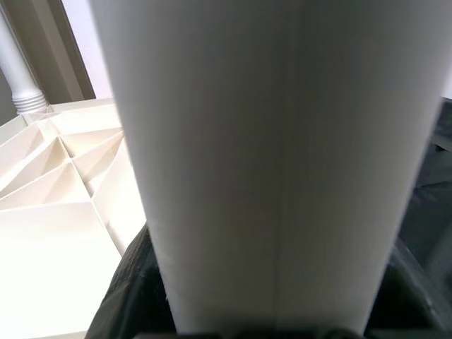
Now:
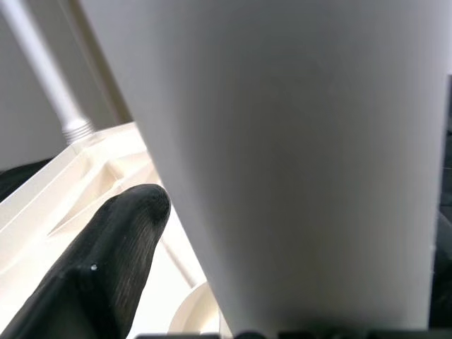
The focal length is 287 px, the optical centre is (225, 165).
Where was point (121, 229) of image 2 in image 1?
on the gripper
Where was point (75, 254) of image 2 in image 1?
on the gripper
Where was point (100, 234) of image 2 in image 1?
on the gripper
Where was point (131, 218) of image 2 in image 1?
on the gripper
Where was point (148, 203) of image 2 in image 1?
on the gripper
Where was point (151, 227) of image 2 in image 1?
on the gripper
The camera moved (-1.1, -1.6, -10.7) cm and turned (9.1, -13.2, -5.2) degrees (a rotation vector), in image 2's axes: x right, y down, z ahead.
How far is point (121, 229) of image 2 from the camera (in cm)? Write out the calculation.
Match in image 1: it moves with the camera, so can't triangulate
Depth by eye ≈ 7.0 cm
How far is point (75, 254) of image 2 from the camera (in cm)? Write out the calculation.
Match in image 1: it moves with the camera, so can't triangulate
Depth by eye ≈ 6.2 cm
